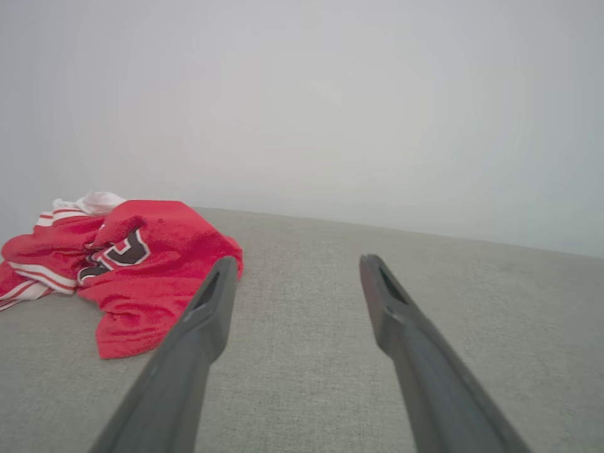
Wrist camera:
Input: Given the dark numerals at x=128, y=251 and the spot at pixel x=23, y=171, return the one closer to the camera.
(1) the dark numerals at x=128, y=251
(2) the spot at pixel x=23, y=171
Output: 1
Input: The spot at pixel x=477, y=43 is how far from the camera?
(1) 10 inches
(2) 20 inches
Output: 2
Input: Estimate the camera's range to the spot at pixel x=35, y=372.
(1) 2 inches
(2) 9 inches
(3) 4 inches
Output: 2
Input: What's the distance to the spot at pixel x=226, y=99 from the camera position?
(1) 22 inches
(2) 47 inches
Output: 1
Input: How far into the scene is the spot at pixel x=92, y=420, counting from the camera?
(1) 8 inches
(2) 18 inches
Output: 1
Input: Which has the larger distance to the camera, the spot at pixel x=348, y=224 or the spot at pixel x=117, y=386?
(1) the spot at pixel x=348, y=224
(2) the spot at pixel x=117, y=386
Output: 1
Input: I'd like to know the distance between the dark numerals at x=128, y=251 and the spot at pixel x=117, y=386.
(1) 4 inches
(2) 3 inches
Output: 1
